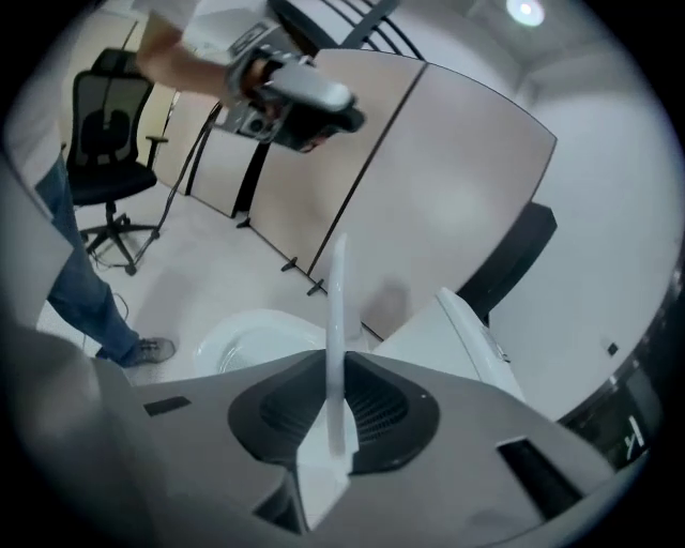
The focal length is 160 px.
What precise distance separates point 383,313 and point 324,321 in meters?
0.409

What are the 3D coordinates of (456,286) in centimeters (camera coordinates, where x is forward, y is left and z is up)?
(81.3, -69.3, -9.2)

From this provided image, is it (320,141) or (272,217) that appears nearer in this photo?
(320,141)

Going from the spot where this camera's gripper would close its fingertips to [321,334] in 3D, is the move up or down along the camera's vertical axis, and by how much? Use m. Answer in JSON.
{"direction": "down", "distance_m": 0.135}

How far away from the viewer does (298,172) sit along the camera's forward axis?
1.075 m

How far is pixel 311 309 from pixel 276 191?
3.252ft

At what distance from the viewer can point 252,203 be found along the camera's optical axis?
1.386 meters

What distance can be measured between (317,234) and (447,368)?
3.529 ft

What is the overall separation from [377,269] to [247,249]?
3.376 feet

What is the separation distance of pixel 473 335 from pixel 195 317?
3.367 feet

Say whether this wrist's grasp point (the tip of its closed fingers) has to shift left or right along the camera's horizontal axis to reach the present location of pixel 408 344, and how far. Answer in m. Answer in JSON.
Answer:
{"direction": "right", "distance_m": 0.190}

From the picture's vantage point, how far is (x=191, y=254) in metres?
0.874

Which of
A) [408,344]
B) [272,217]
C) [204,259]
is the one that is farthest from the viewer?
[272,217]

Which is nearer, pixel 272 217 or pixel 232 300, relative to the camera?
pixel 232 300

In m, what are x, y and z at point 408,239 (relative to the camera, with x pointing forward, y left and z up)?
(0.880, -0.410, 0.182)

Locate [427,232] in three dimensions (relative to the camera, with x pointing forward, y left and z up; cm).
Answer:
(82.0, -50.3, 21.1)

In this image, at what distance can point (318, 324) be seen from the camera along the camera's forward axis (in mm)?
1006

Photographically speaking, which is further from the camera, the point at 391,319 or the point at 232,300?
the point at 391,319

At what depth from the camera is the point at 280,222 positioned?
4.198ft

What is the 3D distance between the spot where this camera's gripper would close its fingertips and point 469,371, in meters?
0.273

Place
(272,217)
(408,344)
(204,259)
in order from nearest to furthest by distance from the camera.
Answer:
(408,344)
(204,259)
(272,217)

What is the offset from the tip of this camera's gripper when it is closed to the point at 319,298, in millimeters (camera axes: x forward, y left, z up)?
(1103, 129, -156)

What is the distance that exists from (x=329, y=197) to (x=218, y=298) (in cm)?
92.1

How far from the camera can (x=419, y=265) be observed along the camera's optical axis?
89.1cm

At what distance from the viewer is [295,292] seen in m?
1.135

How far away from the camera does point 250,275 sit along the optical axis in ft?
3.429

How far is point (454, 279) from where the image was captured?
81.1 centimetres
